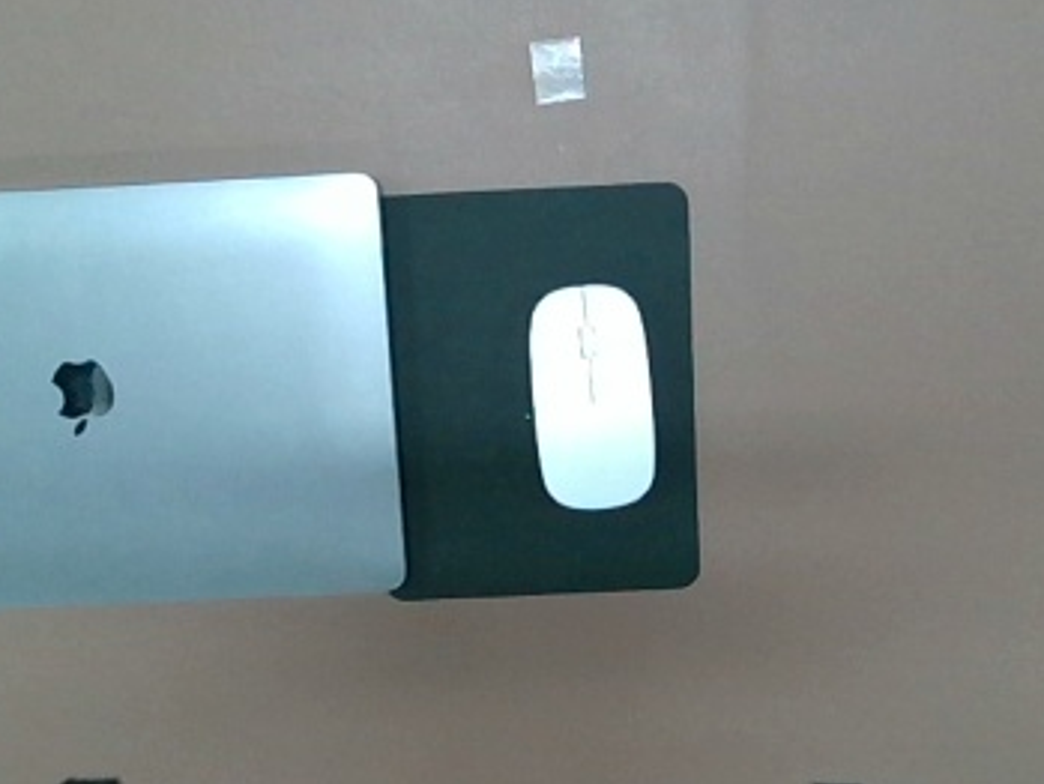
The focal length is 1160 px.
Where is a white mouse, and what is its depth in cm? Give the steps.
Location: (587, 330)
Endpoints: (582, 285), (601, 509)
Apparent size = sqrt((601 - 582)**2 + (509 - 285)**2) = 225 px
Physical size ~ 11.4 cm
Depth = focal length * physical size / apparent size = 1160 * 11.4 / 225 = 58.8 cm
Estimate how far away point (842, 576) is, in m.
0.600
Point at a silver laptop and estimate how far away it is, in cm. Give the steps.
Location: (70, 396)
Endpoints: (74, 189), (97, 604)
Apparent size = sqrt((97 - 74)**2 + (604 - 189)**2) = 416 px
Physical size ~ 21.1 cm
Depth = focal length * physical size / apparent size = 1160 * 21.1 / 416 = 58.8 cm
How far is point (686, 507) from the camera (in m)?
0.593
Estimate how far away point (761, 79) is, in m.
0.563
